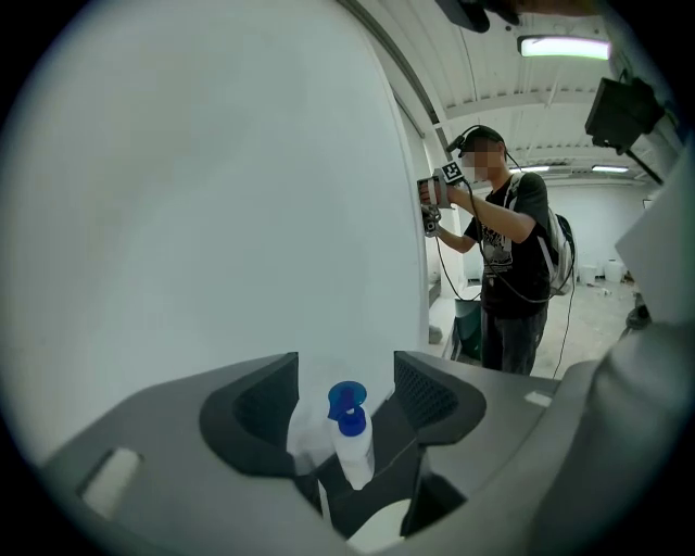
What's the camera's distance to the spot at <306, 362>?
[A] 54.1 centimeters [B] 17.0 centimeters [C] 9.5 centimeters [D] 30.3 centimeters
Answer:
B
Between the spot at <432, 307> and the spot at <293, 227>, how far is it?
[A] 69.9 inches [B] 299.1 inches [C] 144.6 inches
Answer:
A
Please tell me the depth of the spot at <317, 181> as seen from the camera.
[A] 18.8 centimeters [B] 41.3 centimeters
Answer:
A
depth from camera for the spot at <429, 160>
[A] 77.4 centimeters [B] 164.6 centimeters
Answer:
B
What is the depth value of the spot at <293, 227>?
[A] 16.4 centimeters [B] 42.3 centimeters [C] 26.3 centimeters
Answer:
A
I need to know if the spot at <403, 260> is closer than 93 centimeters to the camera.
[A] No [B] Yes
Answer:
B
